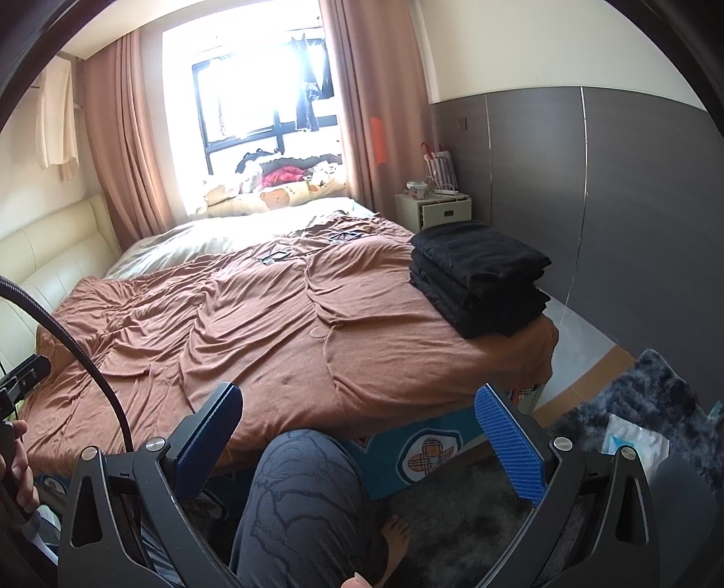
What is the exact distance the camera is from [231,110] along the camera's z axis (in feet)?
4.809

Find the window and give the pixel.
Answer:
(267, 99)

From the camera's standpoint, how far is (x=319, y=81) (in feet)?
4.968

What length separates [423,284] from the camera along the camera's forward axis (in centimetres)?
60.9

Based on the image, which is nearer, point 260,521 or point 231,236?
point 260,521

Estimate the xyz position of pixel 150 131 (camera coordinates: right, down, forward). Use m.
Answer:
(-1.244, -1.057, 1.145)

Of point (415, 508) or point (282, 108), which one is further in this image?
point (282, 108)

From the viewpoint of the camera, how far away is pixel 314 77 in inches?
58.55

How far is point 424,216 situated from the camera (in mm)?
1467

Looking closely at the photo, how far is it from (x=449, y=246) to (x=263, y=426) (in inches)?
18.90

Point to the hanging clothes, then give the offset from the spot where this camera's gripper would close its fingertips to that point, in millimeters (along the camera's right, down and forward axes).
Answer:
(307,101), offset (-357, -1428, 1432)

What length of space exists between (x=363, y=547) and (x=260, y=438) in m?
0.212

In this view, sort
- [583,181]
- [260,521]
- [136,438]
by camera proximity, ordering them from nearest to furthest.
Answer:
[260,521] < [136,438] < [583,181]

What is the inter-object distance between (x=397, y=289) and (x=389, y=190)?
3.995 ft

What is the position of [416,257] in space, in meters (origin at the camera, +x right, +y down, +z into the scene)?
(0.125, -0.117, 0.644)

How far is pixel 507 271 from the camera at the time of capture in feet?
1.518

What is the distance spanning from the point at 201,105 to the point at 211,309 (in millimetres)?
1642

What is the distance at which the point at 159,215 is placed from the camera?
4.485 feet

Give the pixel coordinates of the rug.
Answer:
(642,407)

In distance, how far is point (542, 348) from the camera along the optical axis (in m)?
0.496
